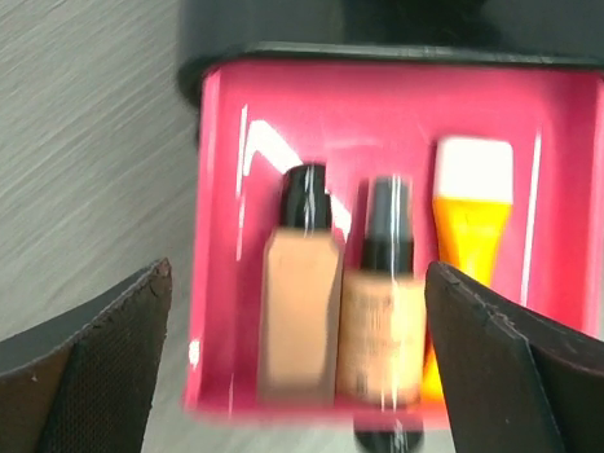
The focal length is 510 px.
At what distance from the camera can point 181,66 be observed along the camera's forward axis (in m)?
0.20

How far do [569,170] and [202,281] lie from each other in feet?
0.55

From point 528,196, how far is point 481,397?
15.2cm

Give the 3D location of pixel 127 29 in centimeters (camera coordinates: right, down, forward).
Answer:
(-13.1, -14.8, 37.7)

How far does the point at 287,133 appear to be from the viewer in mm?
223

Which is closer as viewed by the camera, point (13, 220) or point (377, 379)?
point (377, 379)

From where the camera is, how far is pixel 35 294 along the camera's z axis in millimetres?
329

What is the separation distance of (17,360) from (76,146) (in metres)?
0.30

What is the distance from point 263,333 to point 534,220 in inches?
5.30

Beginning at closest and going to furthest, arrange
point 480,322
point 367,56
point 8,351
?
point 8,351
point 480,322
point 367,56

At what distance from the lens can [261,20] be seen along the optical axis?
185mm

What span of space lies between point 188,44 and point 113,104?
193mm

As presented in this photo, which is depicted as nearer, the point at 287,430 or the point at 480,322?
the point at 480,322

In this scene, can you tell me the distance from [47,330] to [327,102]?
156mm

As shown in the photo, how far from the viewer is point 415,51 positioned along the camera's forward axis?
0.608 ft

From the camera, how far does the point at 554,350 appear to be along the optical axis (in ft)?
0.27

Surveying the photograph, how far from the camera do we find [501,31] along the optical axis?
18.9 centimetres

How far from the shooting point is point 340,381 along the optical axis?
21.0 centimetres

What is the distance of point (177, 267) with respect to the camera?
0.34m

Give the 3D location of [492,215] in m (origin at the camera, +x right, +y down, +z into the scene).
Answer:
(0.083, -0.005, 0.219)

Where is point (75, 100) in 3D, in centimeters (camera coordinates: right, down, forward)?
(-16.1, -9.0, 36.1)

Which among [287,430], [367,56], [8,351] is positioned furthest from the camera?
[287,430]

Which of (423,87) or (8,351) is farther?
(423,87)
